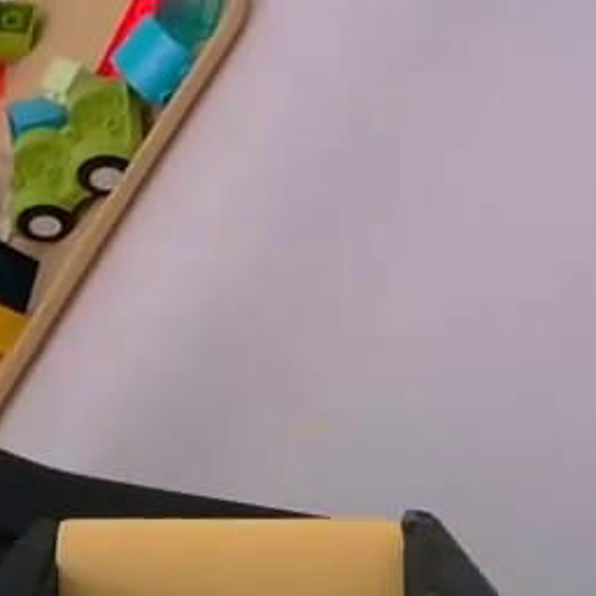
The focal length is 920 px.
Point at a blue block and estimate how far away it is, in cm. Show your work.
Location: (154, 61)
Edge pixels: (127, 40), (179, 85)
Apparent size = √((179 - 127)² + (85 - 40)²) = 69 px
Actual size ≈ 3.6 cm
Depth = focal length · actual size / apparent size = 920 · 3.6 / 69 = 48.0 cm
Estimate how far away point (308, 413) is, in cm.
33.0
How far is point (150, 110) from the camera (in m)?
0.475
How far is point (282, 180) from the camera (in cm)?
39.3
